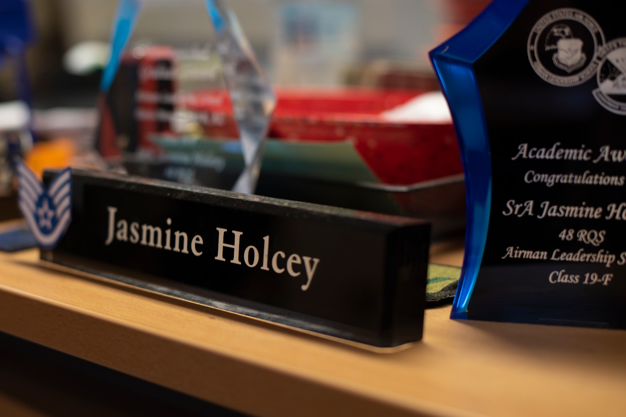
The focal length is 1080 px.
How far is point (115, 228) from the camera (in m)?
0.643
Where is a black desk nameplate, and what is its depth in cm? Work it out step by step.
Location: (253, 254)
Edge pixels: (47, 180), (423, 289)
Apparent size = √((423 - 47)² + (289 - 180)²) = 391 px
Real size ≈ 21.0 cm
Distance = focal length · real size / apparent size = 1080 · 21.0 / 391 = 58.0 cm
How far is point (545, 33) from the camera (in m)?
0.571
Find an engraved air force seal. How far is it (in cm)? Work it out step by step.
Location: (565, 47)
Edge pixels: (555, 85), (574, 9)
Apparent size = √((574 - 555)² + (85 - 9)²) = 78 px
Real size ≈ 4.2 cm
Distance = focal length · real size / apparent size = 1080 · 4.2 / 78 = 58.2 cm
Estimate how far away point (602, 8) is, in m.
0.563
